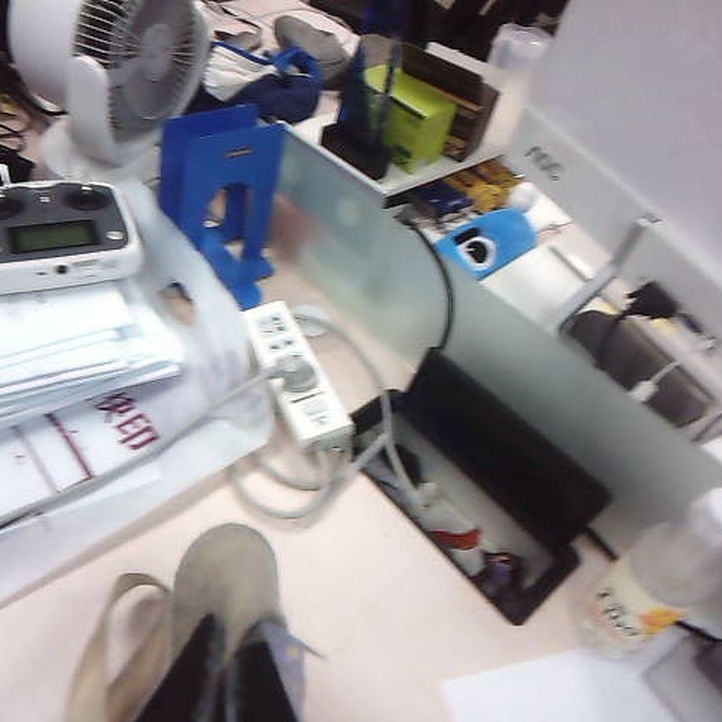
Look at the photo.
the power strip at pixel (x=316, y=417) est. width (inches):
2.2
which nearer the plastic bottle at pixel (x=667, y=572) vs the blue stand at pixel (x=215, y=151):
plastic bottle
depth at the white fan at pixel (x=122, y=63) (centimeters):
78.9
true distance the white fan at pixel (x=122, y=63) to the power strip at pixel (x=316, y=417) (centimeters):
46.5
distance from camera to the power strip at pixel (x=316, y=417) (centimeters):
69.6
